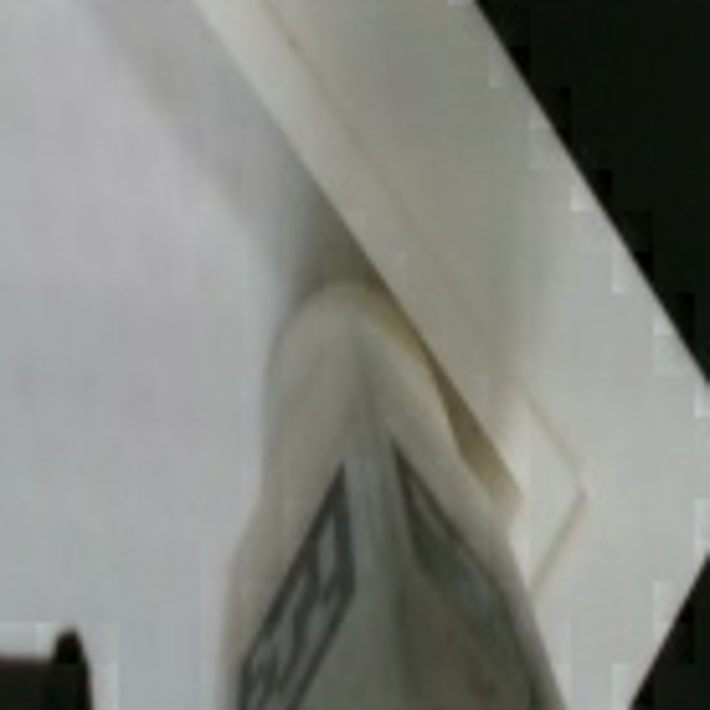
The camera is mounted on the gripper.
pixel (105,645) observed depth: 0.16 meters
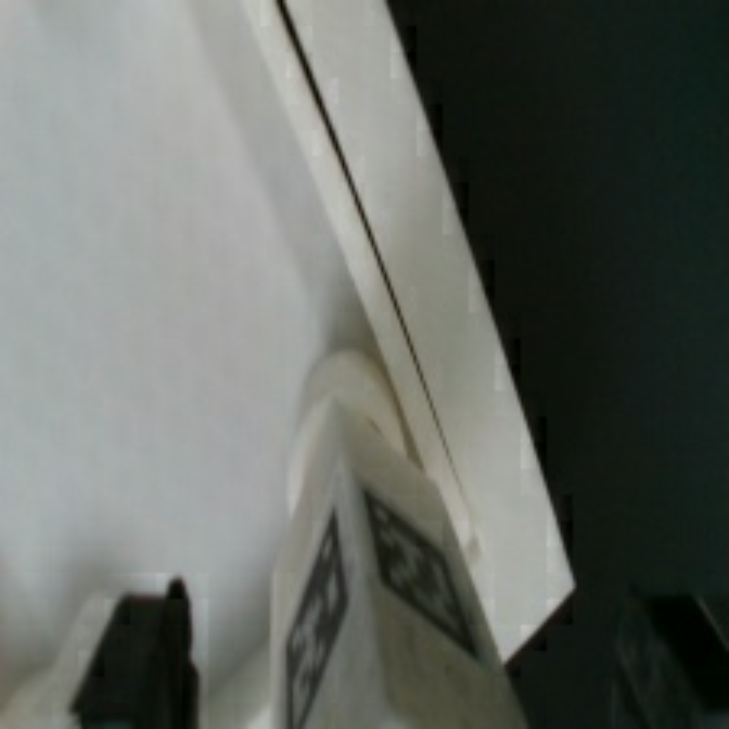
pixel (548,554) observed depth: 0.14 meters
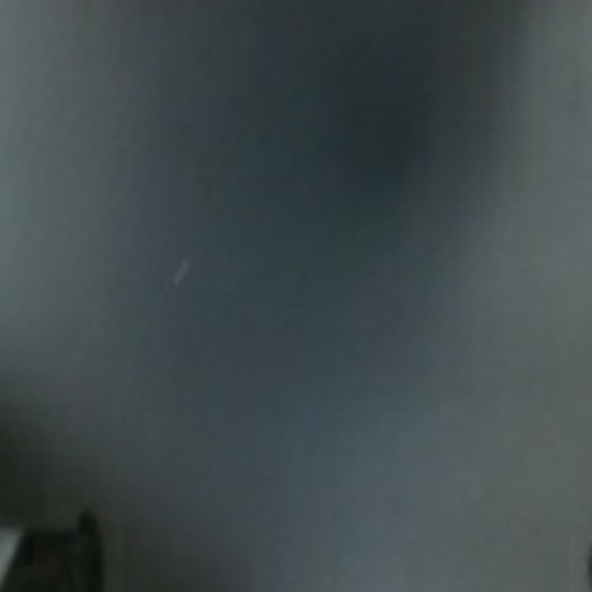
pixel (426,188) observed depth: 0.13 meters
